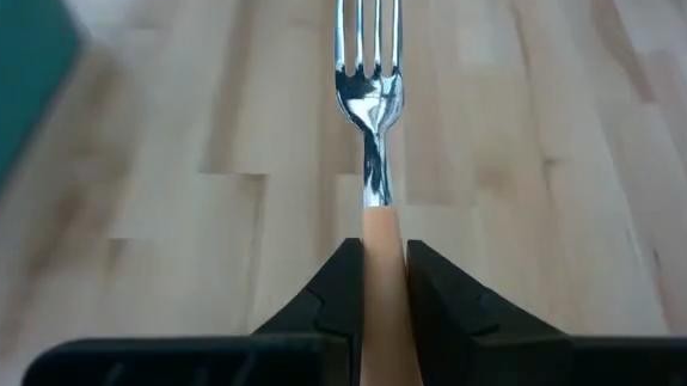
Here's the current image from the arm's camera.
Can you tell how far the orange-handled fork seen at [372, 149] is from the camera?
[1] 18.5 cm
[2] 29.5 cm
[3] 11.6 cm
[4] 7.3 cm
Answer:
[3] 11.6 cm
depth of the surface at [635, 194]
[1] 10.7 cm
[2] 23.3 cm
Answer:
[2] 23.3 cm
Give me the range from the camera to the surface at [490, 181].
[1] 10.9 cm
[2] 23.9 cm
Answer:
[2] 23.9 cm
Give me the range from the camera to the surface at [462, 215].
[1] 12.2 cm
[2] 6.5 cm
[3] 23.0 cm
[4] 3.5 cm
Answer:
[3] 23.0 cm
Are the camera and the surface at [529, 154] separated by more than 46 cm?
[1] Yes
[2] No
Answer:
[2] No
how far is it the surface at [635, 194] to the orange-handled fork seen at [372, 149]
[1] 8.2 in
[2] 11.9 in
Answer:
[1] 8.2 in
